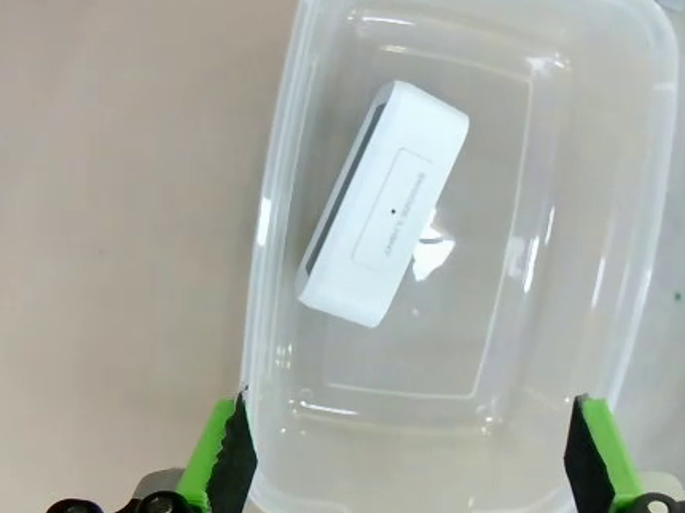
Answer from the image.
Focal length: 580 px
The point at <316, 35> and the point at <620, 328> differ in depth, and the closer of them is the point at <316, 35>.
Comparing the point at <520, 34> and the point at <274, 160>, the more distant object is the point at <520, 34>.
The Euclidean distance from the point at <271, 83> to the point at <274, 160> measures 114 mm.
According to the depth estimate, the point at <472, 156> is 376 mm from the camera.
